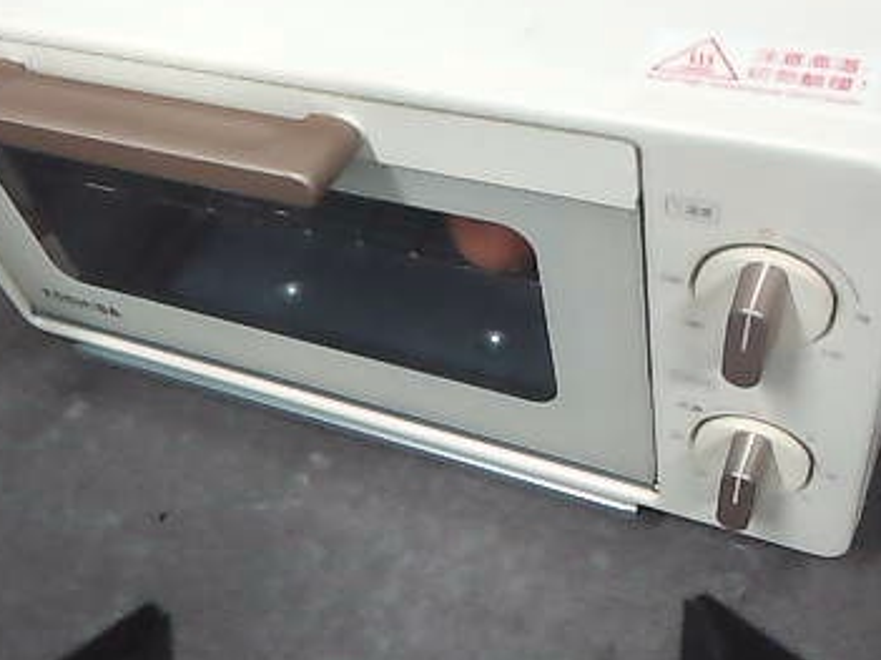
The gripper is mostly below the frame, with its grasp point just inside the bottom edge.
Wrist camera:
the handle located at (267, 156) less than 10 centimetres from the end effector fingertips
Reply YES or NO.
NO
